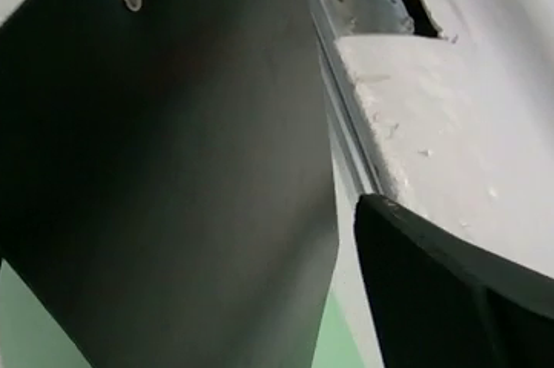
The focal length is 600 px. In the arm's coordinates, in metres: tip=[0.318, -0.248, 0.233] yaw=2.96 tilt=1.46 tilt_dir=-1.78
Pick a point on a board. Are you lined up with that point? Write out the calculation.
Board: at (152, 152)
Where the gripper would land if lowered vertically: (171, 223)
Offset right in the image ≈ -0.008 m
Offset up in the image ≈ 0.013 m
Image right, in the arm's axes = (cos(yaw), sin(yaw)) = (cos(2.96), sin(2.96)) = (-0.984, 0.181)
Image up, in the arm's axes = (-sin(yaw), cos(yaw)) = (-0.181, -0.984)
Move = offset right × image right + offset up × image up = -0.008 × (-0.984, 0.181) + 0.013 × (-0.181, -0.984) = (0.006, -0.014) m
Goal = tip + move = (0.318, -0.248) + (0.006, -0.014) = (0.324, -0.262) m
Length of the move = √(0.006² + (-0.014)²) = 0.015 m
Lined up (within 0.02 m)? 0.015 < 0.02, so yes
